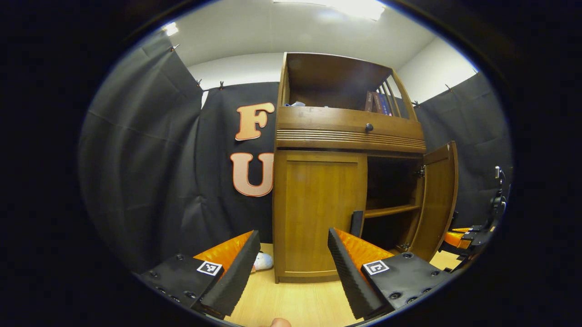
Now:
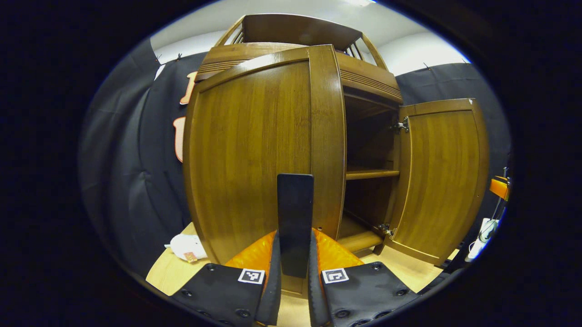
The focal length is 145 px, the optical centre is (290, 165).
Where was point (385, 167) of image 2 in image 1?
[410, 203]
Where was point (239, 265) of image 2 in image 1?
on the gripper
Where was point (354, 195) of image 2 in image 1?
[386, 222]
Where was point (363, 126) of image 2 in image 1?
[396, 167]
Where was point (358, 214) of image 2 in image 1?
[387, 237]
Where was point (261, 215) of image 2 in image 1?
hidden
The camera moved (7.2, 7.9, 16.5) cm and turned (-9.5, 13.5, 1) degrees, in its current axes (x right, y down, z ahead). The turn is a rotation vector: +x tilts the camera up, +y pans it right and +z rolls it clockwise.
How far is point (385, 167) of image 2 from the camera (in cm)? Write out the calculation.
In image 1: (410, 203)
Lens distortion: too large to triangulate
Depth by eye ≈ 39.9 cm
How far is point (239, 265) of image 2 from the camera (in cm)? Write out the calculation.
In image 1: it moves with the camera, so can't triangulate
Depth by eye ≈ 7.5 cm
